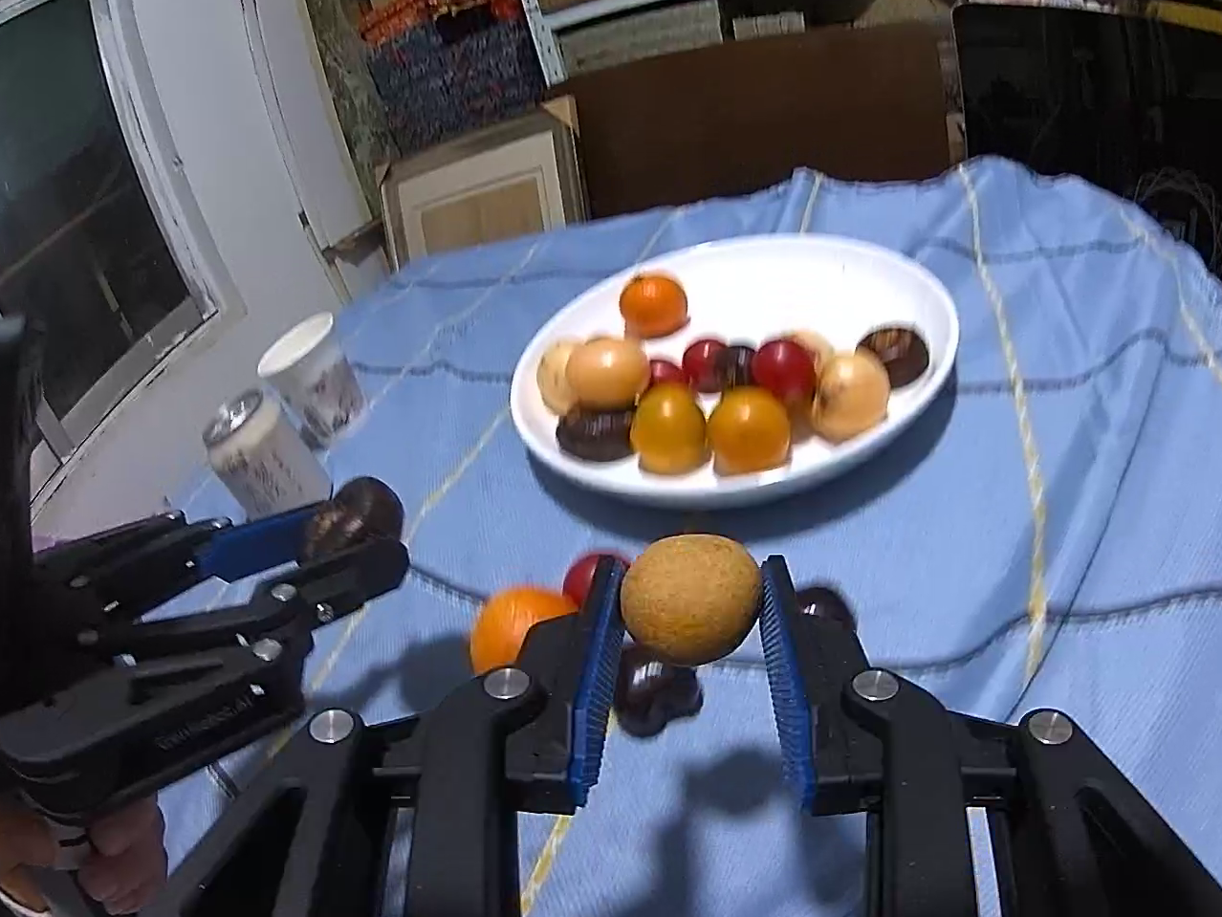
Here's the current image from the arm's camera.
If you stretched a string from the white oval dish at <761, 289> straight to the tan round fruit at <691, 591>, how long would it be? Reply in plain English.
That's roughly 12.9 in.
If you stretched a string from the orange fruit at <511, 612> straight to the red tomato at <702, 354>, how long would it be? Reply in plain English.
That's roughly 7.0 in.
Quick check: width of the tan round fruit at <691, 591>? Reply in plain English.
Best guess: 1.1 in.
